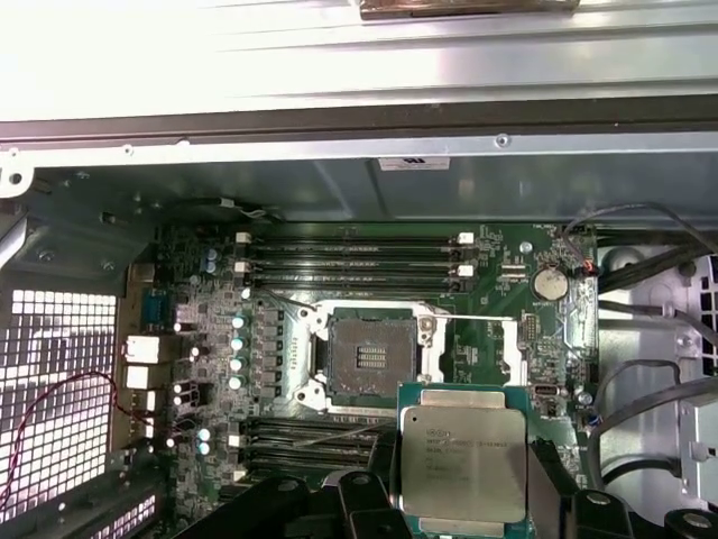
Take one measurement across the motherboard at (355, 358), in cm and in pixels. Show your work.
Actual size ≈ 27.6 cm
Edge pixels: (173, 377), (597, 333)
Apparent size = √((597 − 173)² + (377 − 333)²) = 426 px
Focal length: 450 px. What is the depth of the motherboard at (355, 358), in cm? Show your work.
Depth = focal length × actual size / apparent size = 450 × 27.6 / 426 = 29.2 cm
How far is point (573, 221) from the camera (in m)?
0.25
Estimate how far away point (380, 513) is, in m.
0.09
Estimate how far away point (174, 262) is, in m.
0.31
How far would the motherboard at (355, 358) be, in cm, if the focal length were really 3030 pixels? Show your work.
Depth = focal length × actual size / apparent size = 3030 × 27.6 / 426 = 196.3 cm
